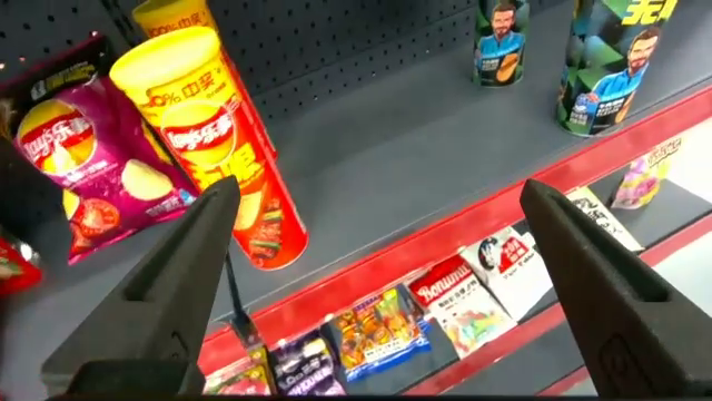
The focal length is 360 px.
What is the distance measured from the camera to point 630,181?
0.735 meters

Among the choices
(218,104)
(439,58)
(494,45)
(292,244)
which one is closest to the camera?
(218,104)

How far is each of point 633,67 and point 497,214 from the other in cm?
18.0

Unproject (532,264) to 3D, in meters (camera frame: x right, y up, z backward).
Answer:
(0.350, -0.109, -0.717)

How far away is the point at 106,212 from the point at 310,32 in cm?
34.3

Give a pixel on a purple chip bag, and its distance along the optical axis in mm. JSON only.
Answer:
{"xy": [82, 156], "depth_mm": 386}

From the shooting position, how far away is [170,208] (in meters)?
0.433

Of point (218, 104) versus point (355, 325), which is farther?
point (355, 325)

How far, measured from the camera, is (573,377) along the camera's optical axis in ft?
3.222

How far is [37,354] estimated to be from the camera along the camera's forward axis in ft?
1.150

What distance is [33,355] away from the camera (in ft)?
1.150

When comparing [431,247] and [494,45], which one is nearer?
[431,247]

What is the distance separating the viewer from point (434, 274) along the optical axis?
0.727 meters

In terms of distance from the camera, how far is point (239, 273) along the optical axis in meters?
0.359

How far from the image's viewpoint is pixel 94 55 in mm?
407

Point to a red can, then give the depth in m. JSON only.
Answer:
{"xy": [228, 156], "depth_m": 0.258}

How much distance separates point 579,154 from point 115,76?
1.319 feet

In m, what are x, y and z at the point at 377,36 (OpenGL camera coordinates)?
(0.033, 0.258, -0.539)

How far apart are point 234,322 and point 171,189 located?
0.193 m
